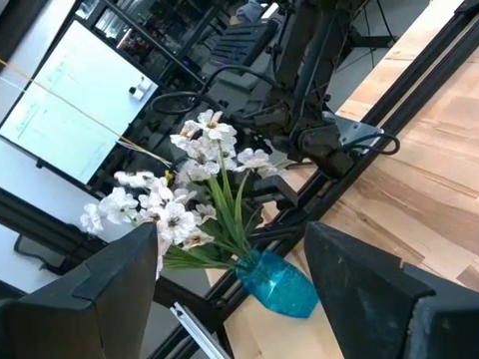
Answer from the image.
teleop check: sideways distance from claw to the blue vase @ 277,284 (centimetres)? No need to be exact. 8 to the right
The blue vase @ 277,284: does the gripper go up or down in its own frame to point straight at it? down
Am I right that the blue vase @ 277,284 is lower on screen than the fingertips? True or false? True
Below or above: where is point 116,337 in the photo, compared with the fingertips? Below
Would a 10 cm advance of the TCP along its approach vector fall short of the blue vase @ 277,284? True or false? True
